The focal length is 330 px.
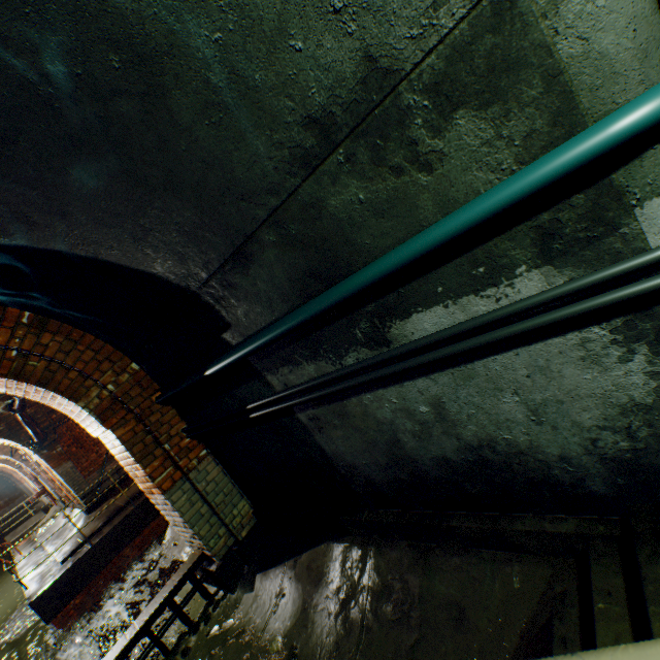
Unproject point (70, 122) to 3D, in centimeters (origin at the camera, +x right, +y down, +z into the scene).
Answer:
(-135, -108, 172)

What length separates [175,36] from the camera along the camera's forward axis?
139 centimetres

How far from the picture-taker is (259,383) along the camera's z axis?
3.03 metres

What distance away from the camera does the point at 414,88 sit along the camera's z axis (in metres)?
1.33

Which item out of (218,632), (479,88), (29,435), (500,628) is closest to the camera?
(479,88)

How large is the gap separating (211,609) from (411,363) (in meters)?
4.30

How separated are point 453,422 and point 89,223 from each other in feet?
9.37

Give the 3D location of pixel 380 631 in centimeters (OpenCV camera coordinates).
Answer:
(39, 236, 258)

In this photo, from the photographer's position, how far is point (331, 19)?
1.26m

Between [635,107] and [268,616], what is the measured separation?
465 cm

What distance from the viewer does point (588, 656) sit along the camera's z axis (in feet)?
1.46

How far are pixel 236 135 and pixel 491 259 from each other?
4.61 feet

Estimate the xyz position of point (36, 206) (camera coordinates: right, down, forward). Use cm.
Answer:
(-197, -83, 222)

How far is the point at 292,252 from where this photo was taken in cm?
206

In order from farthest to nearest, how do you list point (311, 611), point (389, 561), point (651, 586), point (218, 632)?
point (218, 632)
point (311, 611)
point (389, 561)
point (651, 586)

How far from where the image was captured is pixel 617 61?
1082mm

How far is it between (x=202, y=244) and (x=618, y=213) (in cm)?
225

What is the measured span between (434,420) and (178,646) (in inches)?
159

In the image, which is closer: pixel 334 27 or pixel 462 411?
pixel 334 27

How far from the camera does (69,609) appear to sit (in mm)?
8336

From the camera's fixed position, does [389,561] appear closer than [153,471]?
Yes

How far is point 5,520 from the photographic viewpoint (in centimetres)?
2606

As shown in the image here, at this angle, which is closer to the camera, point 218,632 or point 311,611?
point 311,611
